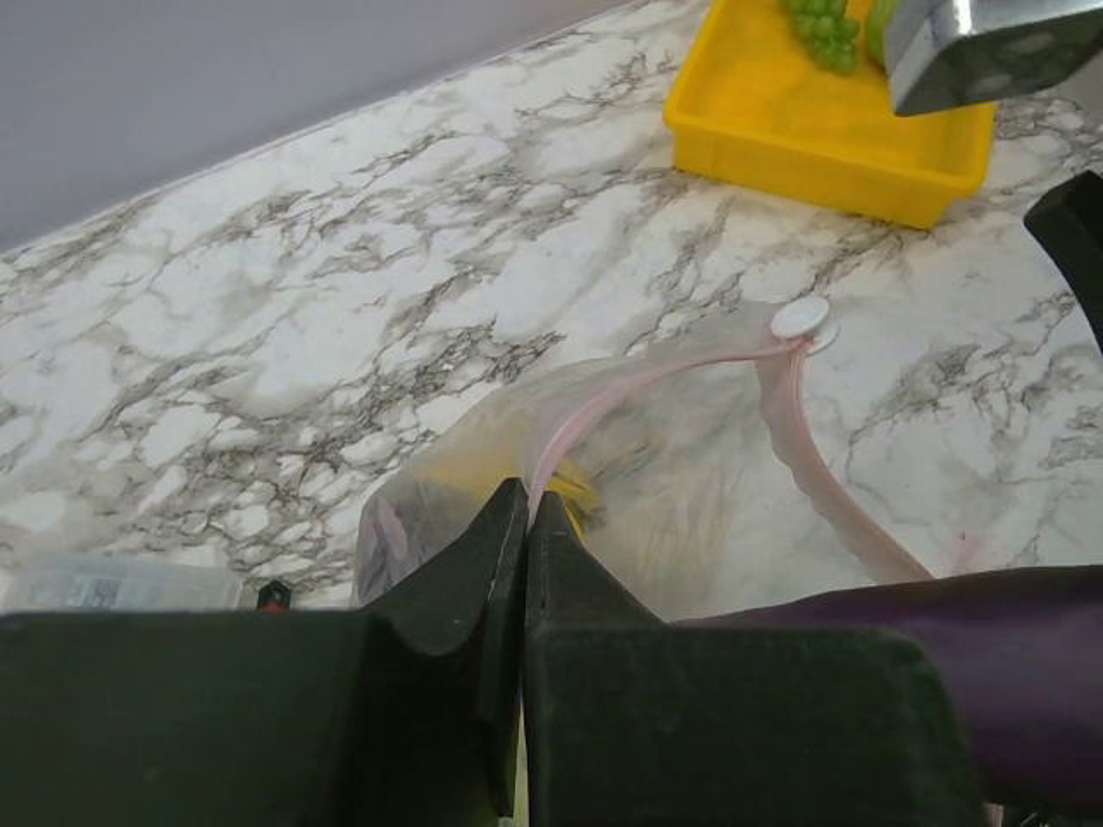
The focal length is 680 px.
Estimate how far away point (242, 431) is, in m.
0.487
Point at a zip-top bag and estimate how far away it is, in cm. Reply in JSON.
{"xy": [690, 474], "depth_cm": 45.8}
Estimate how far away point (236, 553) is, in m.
0.444
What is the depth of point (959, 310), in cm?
51.3
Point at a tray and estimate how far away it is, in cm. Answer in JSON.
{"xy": [810, 145], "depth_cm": 51.3}
